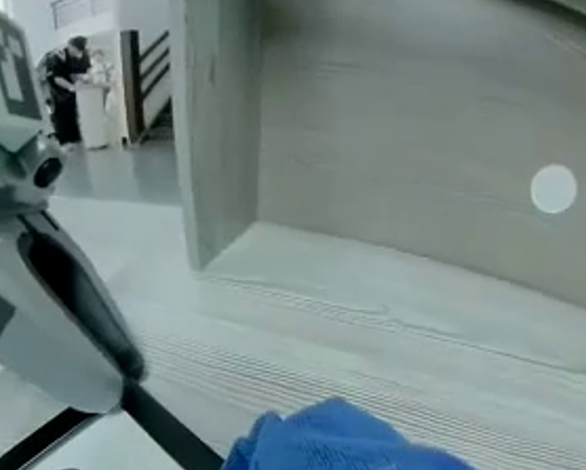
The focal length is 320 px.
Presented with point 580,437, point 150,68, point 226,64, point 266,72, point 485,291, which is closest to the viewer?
point 580,437

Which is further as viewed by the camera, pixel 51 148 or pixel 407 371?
pixel 407 371

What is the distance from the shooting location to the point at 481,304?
0.272 metres

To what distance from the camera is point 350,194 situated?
0.355 meters

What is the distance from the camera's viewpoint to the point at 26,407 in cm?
12.9

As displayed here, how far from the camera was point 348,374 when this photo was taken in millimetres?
180

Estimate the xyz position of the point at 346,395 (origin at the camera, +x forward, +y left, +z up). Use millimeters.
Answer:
(166, -32, -91)

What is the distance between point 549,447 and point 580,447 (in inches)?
1.20

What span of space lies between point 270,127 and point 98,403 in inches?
12.05

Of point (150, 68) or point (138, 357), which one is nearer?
point (138, 357)

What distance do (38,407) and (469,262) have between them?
406 mm

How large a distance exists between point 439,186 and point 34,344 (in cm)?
34.9

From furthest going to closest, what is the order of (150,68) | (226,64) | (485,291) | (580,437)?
(150,68) > (485,291) > (226,64) > (580,437)

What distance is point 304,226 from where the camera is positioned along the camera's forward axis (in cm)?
38.0

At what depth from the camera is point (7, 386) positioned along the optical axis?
14.1 centimetres

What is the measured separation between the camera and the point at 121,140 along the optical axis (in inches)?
135.64

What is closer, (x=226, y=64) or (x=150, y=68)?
(x=226, y=64)

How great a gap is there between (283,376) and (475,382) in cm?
13.2

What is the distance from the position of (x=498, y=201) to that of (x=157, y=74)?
428.8 cm

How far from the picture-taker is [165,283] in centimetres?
25.9

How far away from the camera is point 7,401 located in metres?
0.131

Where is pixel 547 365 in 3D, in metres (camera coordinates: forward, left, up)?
(0.202, -0.209, -0.090)

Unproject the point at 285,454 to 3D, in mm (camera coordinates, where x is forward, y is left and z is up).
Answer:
(82, 2, -66)
